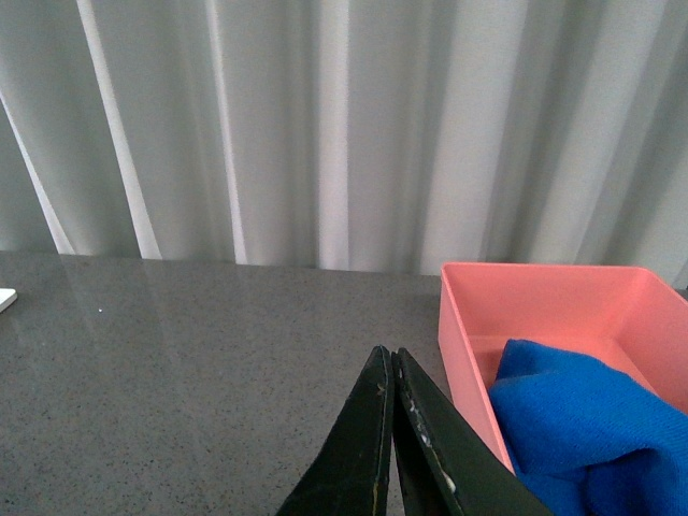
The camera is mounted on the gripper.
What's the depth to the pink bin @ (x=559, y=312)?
20.9 inches.
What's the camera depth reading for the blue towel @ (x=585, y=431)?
11.9 inches.
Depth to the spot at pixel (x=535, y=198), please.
25.1 inches.
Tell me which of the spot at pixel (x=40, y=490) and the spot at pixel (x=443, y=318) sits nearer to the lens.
The spot at pixel (x=40, y=490).
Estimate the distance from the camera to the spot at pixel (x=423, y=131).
23.6 inches.
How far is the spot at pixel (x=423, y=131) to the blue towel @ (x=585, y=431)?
17.0 inches.
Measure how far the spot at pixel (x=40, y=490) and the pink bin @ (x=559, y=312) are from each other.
22.5 inches.
